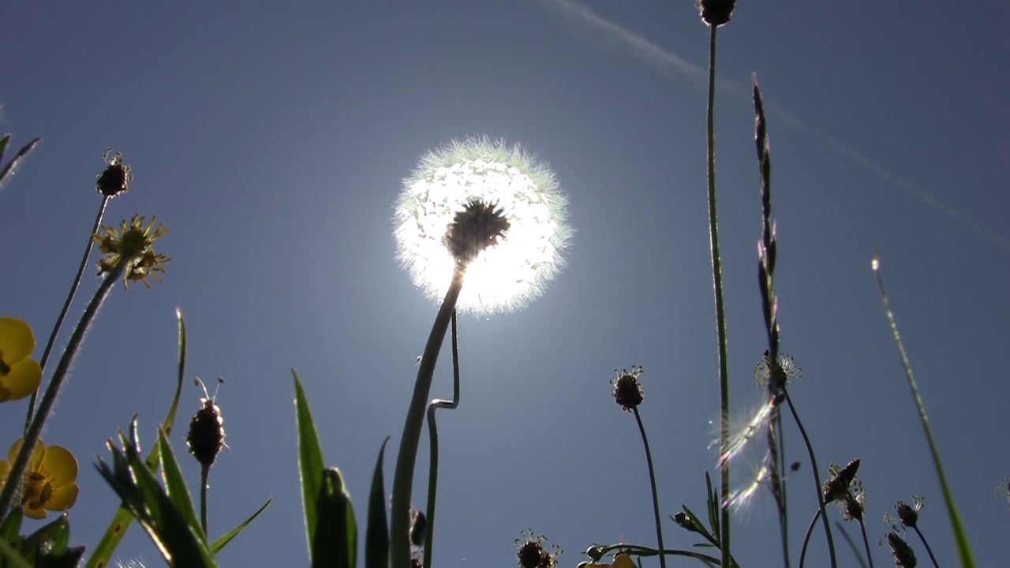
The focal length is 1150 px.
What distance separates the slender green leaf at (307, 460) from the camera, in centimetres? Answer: 33.9 cm
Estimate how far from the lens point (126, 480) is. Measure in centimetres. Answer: 31.8 cm
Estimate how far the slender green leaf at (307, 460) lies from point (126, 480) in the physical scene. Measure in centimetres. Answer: 5.1 cm
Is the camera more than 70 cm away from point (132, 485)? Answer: No
